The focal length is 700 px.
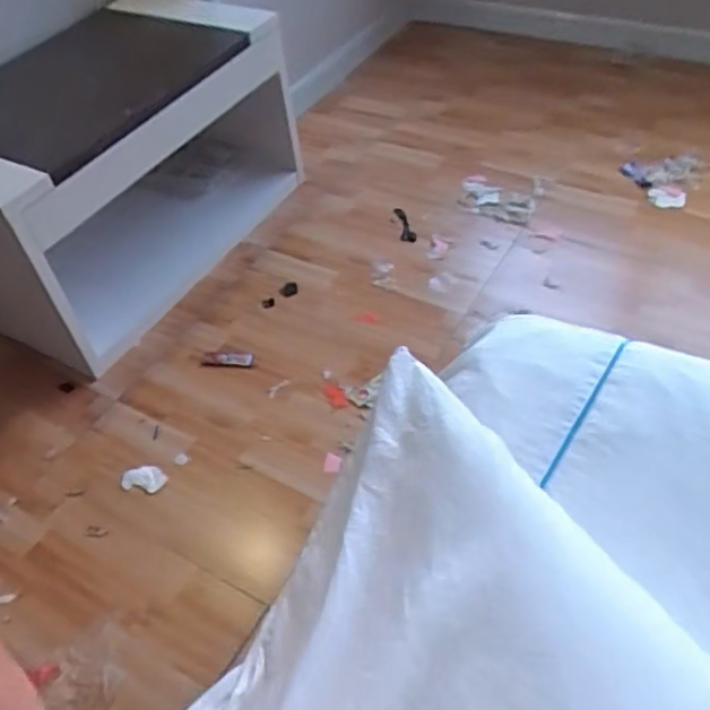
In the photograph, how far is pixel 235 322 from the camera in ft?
5.573

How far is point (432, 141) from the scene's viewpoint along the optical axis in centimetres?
202.4

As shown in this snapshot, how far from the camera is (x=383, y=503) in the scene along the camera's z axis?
509 millimetres

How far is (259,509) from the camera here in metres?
1.365

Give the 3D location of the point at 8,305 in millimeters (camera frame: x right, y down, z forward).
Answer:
(-794, -113, 1610)

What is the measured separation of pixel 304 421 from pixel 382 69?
130.4 centimetres

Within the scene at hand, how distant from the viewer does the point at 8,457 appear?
4.911ft

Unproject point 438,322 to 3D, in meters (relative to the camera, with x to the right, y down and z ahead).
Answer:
(0.193, -0.075, 1.635)

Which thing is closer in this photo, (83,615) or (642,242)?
(83,615)

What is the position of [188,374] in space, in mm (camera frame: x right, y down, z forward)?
(-389, 46, 1640)

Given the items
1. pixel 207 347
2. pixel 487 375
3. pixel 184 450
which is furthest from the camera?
pixel 207 347

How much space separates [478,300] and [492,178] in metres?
0.426

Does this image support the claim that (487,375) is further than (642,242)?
No

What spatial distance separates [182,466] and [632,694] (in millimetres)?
1142

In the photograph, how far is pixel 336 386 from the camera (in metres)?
1.551

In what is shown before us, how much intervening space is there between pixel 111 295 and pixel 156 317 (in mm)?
132

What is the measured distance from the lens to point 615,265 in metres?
1.665

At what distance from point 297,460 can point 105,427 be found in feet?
1.445

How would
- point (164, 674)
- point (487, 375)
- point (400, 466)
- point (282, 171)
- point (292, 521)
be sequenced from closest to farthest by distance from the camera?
point (400, 466), point (487, 375), point (164, 674), point (292, 521), point (282, 171)

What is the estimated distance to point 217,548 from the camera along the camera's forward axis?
1.337 meters

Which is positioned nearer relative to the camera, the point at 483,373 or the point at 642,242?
the point at 483,373

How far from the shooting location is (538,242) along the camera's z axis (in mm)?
1759

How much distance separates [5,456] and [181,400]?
382mm
